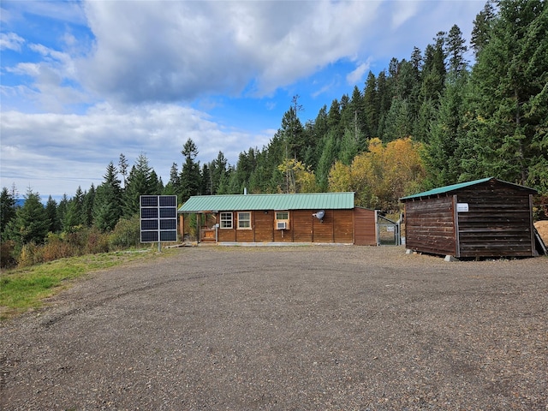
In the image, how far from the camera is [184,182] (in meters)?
52.5

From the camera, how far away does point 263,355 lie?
404 centimetres

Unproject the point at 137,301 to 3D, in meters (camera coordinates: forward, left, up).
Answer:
(6.82, 2.90, -2.05)

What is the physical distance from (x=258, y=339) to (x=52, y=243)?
20195 millimetres

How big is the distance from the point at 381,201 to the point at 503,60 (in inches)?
782

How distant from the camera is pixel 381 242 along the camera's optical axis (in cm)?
2114

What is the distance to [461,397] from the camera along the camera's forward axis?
9.67 feet

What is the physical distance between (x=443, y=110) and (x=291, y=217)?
650 inches

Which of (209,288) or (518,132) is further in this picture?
(518,132)

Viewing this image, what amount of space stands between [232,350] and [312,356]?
3.45 ft

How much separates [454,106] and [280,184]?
28.6 meters

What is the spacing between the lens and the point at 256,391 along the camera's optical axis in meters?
3.22

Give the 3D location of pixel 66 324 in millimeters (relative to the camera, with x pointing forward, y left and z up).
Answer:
(5434, 3514, -2021)

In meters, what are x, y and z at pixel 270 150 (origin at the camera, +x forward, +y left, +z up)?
(68.44, 0.82, 11.77)

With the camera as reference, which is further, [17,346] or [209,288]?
[209,288]

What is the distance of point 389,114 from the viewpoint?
5347 centimetres

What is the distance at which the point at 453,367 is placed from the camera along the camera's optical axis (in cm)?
354

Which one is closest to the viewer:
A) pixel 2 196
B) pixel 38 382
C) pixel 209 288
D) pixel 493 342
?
pixel 38 382

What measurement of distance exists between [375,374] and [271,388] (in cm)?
114

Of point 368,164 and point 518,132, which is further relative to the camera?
point 368,164

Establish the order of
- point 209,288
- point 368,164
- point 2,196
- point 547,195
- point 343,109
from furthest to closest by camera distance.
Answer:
point 343,109 > point 2,196 > point 368,164 > point 547,195 > point 209,288

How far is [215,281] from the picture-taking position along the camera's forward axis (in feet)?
28.9

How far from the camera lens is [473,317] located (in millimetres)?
5141
